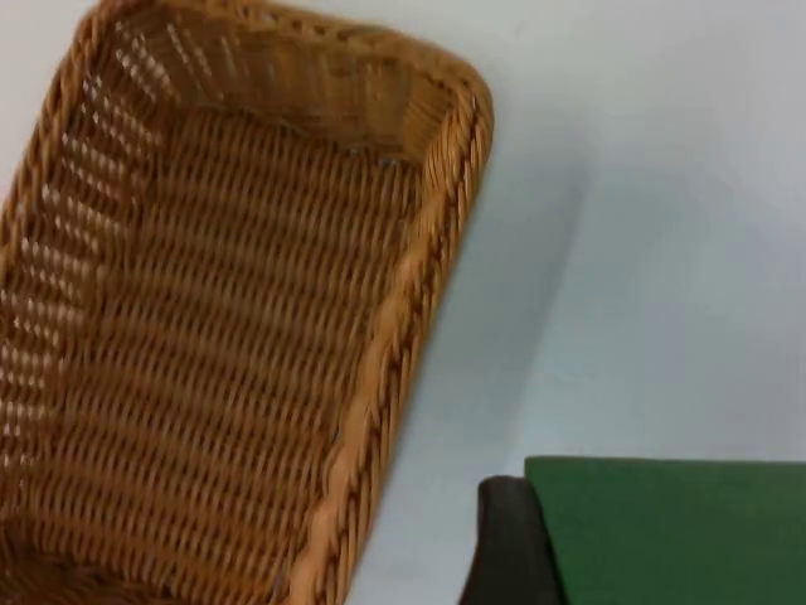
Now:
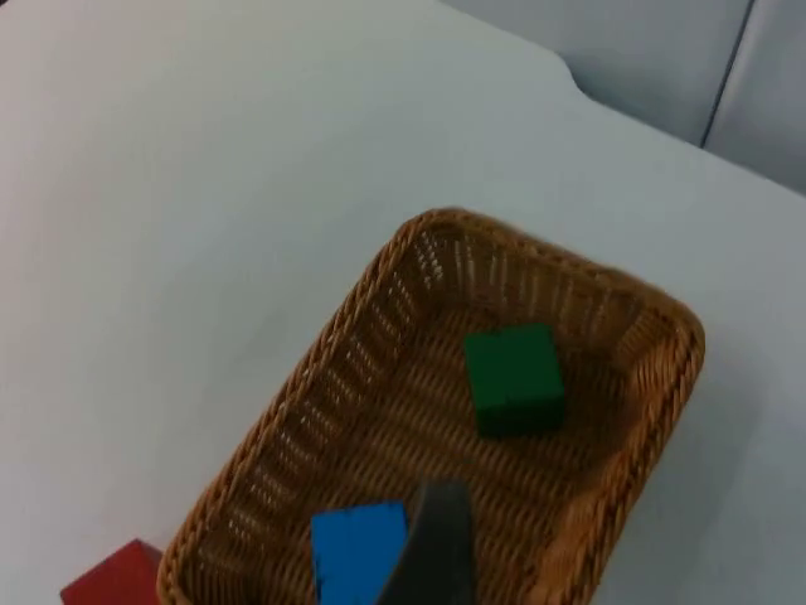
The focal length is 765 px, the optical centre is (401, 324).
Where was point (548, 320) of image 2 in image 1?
[316, 113]
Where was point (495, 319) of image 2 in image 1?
[255, 124]
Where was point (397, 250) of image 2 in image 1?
[80, 57]
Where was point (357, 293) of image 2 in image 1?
[39, 135]
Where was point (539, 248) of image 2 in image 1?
[271, 13]
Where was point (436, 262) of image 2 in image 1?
[153, 62]
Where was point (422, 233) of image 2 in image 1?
[115, 25]
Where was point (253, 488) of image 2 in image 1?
out of view
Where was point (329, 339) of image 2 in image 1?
[16, 210]
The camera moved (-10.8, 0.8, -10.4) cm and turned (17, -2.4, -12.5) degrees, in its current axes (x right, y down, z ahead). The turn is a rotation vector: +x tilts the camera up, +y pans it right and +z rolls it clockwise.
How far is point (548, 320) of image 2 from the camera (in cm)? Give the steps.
Same point in image 1: (316, 113)
Lens distortion: small
Corrected for the turn = (316, 113) rotated by (-17, 2.4, 12.5) degrees = (372, 334)
Disparity in x = 372 - 548 = -176 px
Pixels from centre = 372 - 401 = -29 px
Depth = (focal length * move right - pixels from centre * move ahead) / disparity = (765 * (-10.8) - (-29) * (-10.4)) / (-176) = (-8262 - 301.6) / (-176) = -8563.6 / (-176) = 48.7 cm
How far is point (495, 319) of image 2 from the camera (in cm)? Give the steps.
Same point in image 1: (255, 124)
Lens distortion: small
Corrected for the turn = (255, 124) rotated by (-17, 2.4, 12.5) degrees = (313, 332)
Disparity in x = 313 - 495 = -182 px
Pixels from centre = 313 - 401 = -88 px
Depth = (focal length * move right - pixels from centre * move ahead) / disparity = (765 * (-10.8) - (-88) * (-10.4)) / (-182) = (-8262 - 915.2) / (-182) = -9177.2 / (-182) = 50.4 cm
